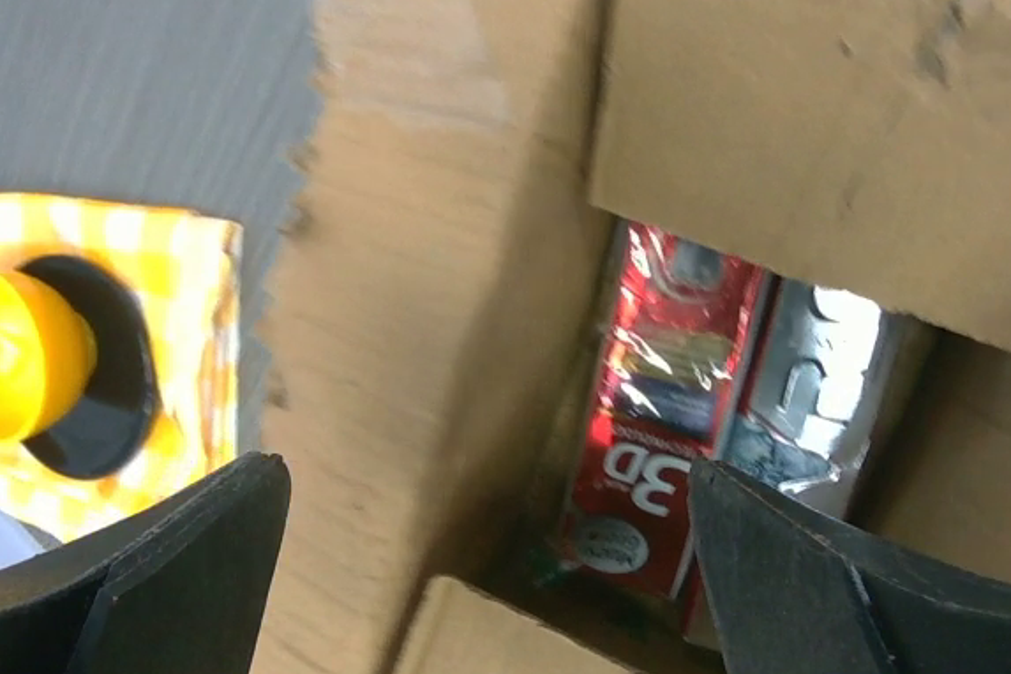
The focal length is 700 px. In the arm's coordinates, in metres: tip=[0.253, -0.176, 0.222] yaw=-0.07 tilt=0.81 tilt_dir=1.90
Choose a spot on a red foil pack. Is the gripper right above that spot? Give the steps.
Red foil pack: pixel (687, 306)
Where the gripper would land: (627, 375)
Offset right in the image ≈ 0.023 m
Offset up in the image ≈ 0.030 m
Image right, in the arm's axes = (cos(yaw), sin(yaw)) = (cos(-0.07), sin(-0.07)) = (0.998, -0.070)
Image up, in the arm's axes = (-sin(yaw), cos(yaw)) = (0.070, 0.998)
Move = offset right * image right + offset up * image up = 0.023 * (0.998, -0.070) + 0.030 * (0.070, 0.998) = (0.025, 0.028) m
Goal = tip + move = (0.253, -0.176) + (0.025, 0.028) = (0.278, -0.148) m
Distance to move = sqrt(0.025^2 + 0.028^2) = 0.038 m
Lined up (within 0.02 m)? 0.038 >= 0.02, so no
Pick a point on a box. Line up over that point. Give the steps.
Box: pixel (837, 119)
Where the gripper would land: (627, 375)
Offset right in the image ≈ 0.066 m
Offset up in the image ≈ 0.074 m
Image right, in the arm's axes = (cos(yaw), sin(yaw)) = (cos(-0.07), sin(-0.07)) = (0.998, -0.070)
Image up, in the arm's axes = (-sin(yaw), cos(yaw)) = (0.070, 0.998)
Move = offset right * image right + offset up * image up = 0.066 * (0.998, -0.070) + 0.074 * (0.070, 0.998) = (0.071, 0.069) m
Goal = tip + move = (0.253, -0.176) + (0.071, 0.069) = (0.324, -0.107) m
Distance to move = sqrt(0.071^2 + 0.069^2) = 0.099 m
Lined up to begin with (within 0.02 m)? 0.099 >= 0.02, so no
